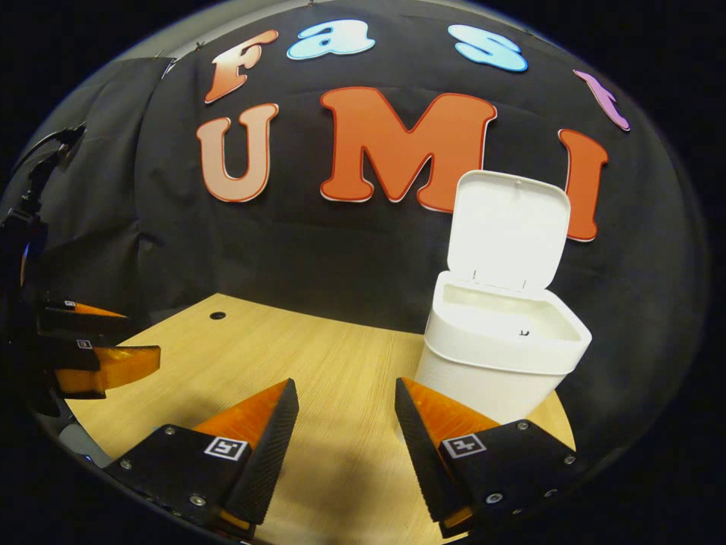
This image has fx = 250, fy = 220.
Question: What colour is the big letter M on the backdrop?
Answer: The big letter M is orange.

Question: If you measured from the camera, would the wooden worktop located at 325,356 or the spot at pixel 541,275 be closer?
Answer: The spot at pixel 541,275

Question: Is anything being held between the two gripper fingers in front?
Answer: No, the gripper's fingers are apart and there is nothing between them.

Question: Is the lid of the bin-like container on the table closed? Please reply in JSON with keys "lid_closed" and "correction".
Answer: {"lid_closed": false, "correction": "The lid is not closed; it is standing open."}

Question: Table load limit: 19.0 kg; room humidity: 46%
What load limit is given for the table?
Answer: 19.0 kg

Question: Which one is more distant from the lens: the spot at pixel 301,143 or the spot at pixel 182,203?
Answer: The spot at pixel 182,203

